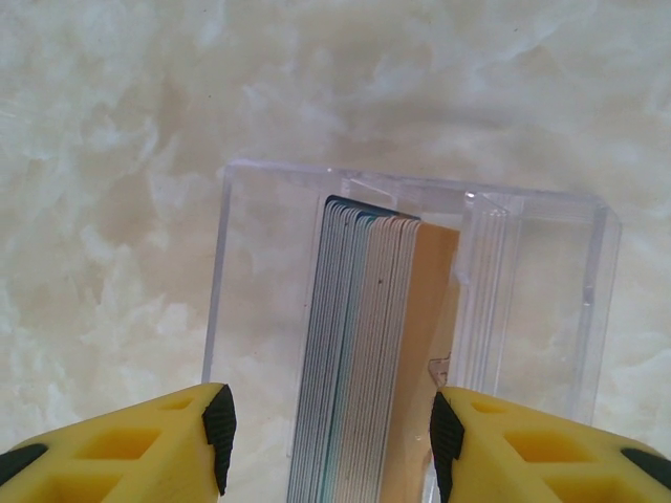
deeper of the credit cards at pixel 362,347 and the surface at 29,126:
The surface at 29,126
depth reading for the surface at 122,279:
21 cm
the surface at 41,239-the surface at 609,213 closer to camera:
The surface at 609,213
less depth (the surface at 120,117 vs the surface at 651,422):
The surface at 651,422
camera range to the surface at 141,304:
20 cm
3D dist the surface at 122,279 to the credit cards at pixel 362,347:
16 cm
